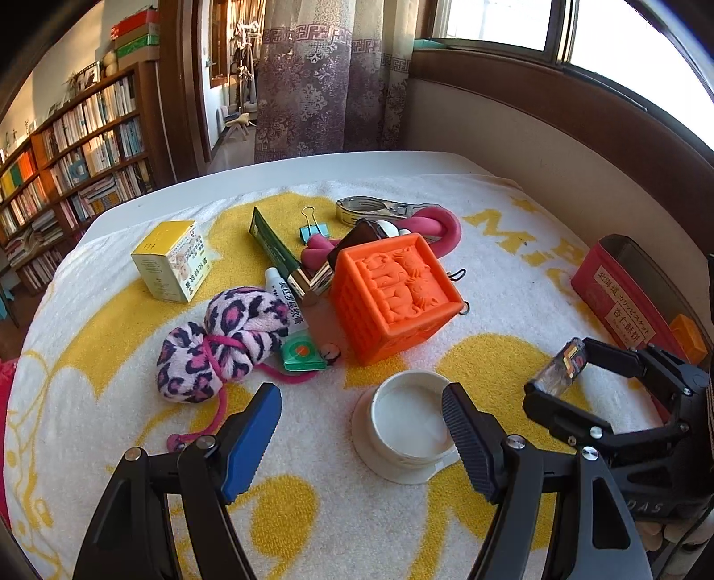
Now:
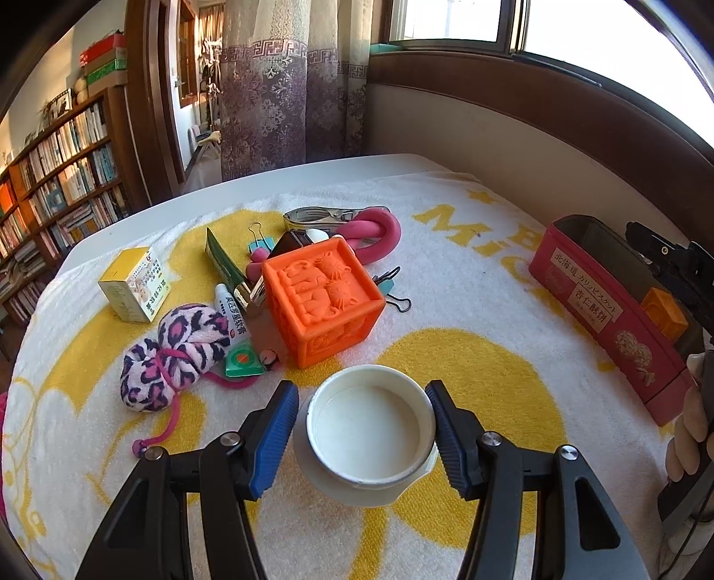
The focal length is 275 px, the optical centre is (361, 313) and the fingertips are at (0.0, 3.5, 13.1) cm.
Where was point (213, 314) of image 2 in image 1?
[274, 301]
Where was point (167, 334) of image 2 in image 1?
[220, 319]
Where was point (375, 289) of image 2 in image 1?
[454, 290]
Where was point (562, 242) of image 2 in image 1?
[606, 261]
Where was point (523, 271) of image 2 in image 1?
[566, 284]
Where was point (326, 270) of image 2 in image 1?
[408, 266]
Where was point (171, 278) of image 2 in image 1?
[211, 256]
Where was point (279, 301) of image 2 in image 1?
[356, 294]
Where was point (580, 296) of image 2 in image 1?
[617, 315]
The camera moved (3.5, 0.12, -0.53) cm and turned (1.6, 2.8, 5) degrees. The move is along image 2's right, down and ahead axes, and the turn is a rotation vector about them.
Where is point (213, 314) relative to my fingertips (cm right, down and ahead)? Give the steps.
Same point in image 1: (274, 301)
Lens distortion: too large to triangulate
Estimated depth ≈ 15.2 cm
Right of the camera ≈ -9.1 cm
Down from the camera ≈ 0.1 cm
Offset = (right, down, depth) - fingertips = (-9.1, 0.1, 15.2) - (0.0, 3.5, 13.1) = (-9.1, -3.4, 2.1) cm
Between the fingers? no
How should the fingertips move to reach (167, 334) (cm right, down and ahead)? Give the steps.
Same point in image 1: (220, 319)
Lens distortion: too large to triangulate
Estimated depth ≈ 13.3 cm
Right of the camera ≈ -11.5 cm
Down from the camera ≈ 1.2 cm
Offset = (right, down, depth) - fingertips = (-11.5, 1.2, 13.3) - (0.0, 3.5, 13.1) = (-11.5, -2.3, 0.2) cm
Between the fingers? no
